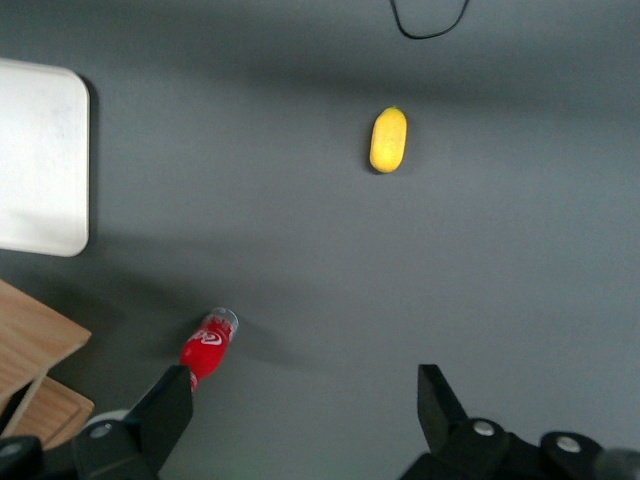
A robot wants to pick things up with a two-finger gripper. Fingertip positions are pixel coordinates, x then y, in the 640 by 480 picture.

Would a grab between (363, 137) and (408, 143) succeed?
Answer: Yes

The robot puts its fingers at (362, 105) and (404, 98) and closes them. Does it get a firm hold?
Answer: No

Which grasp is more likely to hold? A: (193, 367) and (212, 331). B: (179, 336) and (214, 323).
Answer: A

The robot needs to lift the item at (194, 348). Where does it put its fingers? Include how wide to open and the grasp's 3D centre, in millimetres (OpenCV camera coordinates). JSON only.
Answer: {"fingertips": [[184, 340], [216, 373]], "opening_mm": 62, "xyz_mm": [-164, 155, 509]}

